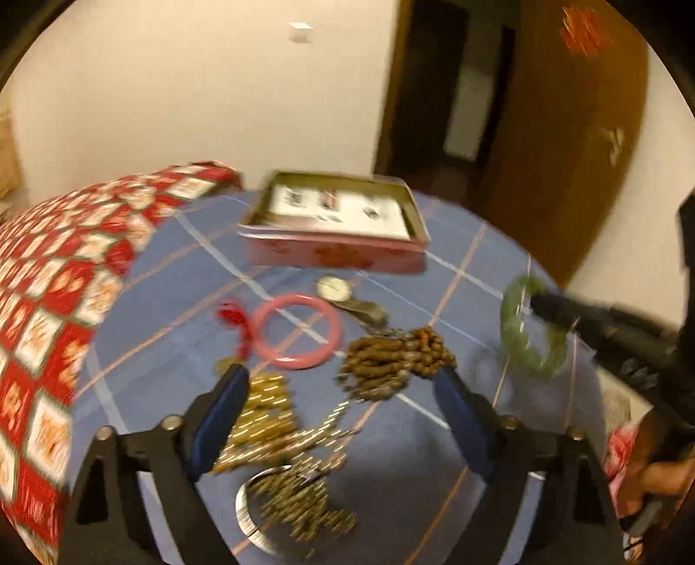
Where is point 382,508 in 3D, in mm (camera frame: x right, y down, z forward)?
(28, 140, 134)

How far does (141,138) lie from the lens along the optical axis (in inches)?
40.46

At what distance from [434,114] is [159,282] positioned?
122.21 inches

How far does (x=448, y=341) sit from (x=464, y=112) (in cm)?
320.6

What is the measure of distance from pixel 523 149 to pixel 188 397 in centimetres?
170.9

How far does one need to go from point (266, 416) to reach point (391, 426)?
9.0cm

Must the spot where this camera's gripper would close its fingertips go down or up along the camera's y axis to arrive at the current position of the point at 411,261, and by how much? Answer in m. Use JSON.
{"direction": "up", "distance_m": 0.072}

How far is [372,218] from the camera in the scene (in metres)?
0.36

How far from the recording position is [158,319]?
21.2 cm

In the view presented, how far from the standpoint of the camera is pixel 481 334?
0.24 m

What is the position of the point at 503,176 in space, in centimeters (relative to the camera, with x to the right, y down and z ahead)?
(101.1, -74.1, 129.9)

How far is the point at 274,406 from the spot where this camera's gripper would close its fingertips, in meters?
0.07

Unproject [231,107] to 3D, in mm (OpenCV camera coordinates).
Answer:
(-553, -965, 1026)

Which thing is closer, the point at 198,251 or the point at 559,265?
the point at 198,251

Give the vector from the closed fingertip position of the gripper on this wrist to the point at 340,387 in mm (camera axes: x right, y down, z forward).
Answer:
(1, 35, 66)

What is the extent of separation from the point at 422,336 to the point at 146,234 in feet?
1.27

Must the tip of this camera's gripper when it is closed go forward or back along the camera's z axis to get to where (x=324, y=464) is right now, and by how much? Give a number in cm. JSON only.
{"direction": "forward", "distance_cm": 2.3}

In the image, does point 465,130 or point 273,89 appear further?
point 465,130

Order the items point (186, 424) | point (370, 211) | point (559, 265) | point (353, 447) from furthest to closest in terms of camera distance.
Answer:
1. point (559, 265)
2. point (370, 211)
3. point (353, 447)
4. point (186, 424)

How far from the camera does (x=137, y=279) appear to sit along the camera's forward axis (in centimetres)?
23.9

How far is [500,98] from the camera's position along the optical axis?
2006mm

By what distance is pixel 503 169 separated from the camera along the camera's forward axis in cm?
128.5

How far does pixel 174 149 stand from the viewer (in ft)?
3.73

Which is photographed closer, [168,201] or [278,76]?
[168,201]

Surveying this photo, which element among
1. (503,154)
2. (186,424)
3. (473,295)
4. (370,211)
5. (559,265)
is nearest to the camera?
(186,424)

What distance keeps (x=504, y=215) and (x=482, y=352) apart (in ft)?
4.87

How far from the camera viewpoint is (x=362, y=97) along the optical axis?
1041 mm
